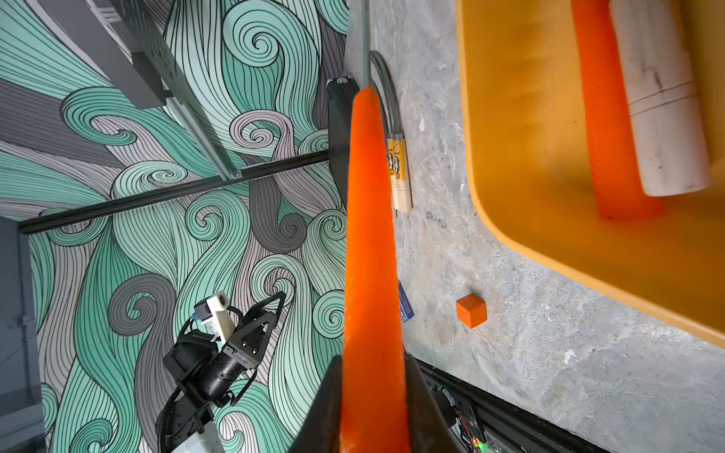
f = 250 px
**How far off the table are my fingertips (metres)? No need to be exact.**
0.21

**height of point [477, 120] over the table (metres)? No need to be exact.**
0.07

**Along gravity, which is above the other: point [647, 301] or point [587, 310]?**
point [647, 301]

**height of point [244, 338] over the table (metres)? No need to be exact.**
0.34

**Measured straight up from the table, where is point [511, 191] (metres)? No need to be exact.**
0.05

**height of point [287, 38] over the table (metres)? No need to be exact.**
0.12

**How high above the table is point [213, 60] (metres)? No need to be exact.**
0.27

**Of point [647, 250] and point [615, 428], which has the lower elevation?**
point [615, 428]

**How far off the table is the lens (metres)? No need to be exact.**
0.22

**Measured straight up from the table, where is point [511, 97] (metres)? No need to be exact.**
0.04

